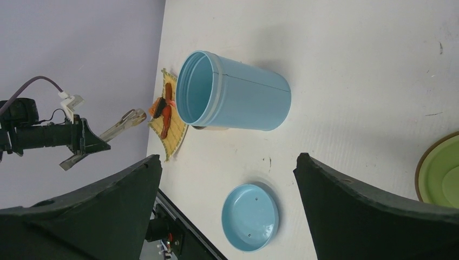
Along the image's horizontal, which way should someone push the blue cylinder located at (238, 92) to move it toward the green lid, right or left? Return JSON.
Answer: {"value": "right"}
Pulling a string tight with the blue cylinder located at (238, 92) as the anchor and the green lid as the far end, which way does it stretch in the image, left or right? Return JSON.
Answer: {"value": "right"}
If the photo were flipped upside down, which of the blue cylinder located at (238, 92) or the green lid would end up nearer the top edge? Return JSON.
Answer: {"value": "the green lid"}
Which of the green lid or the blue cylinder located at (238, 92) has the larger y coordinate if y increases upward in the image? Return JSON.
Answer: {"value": "the blue cylinder"}
